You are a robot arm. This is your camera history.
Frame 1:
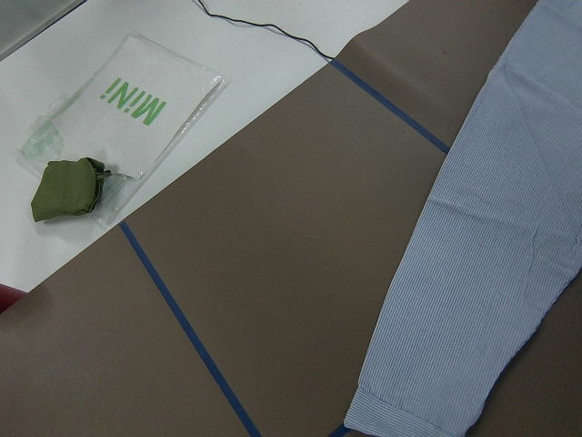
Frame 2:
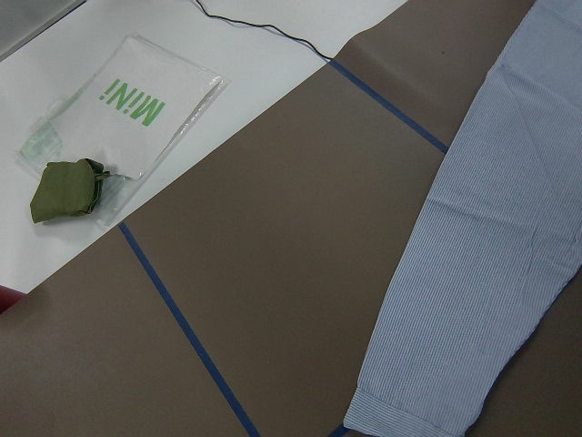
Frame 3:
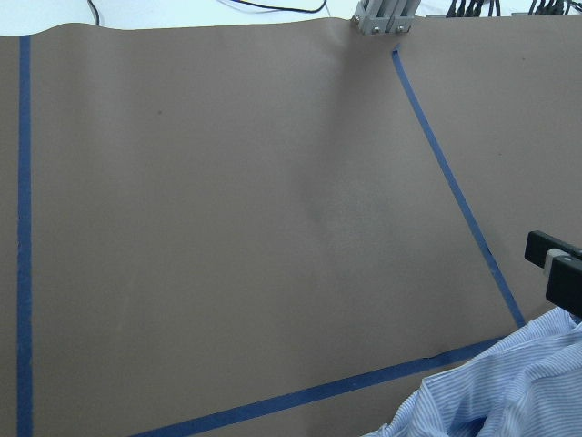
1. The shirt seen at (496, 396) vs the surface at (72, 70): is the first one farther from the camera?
no
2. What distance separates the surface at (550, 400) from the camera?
about 34.4 centimeters
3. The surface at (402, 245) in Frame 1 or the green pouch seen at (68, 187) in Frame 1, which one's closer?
the surface at (402, 245) in Frame 1
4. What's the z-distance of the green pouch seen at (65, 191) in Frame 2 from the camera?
about 73.3 centimeters
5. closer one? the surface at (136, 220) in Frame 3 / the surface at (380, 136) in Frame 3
the surface at (136, 220) in Frame 3
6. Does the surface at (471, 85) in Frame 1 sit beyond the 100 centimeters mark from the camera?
no
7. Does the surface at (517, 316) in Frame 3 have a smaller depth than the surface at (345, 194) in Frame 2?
yes
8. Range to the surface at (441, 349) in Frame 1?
about 45.6 centimeters
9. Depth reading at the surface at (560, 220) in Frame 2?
about 48.6 centimeters
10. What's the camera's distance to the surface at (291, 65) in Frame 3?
about 47.1 centimeters
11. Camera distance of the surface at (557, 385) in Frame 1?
about 42.2 centimeters
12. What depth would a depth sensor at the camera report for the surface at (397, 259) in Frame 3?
about 38.5 centimeters
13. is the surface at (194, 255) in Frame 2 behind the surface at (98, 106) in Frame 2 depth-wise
no
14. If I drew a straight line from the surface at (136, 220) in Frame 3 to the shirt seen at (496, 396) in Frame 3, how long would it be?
about 32.6 centimeters
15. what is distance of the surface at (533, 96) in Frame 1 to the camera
about 55.6 centimeters
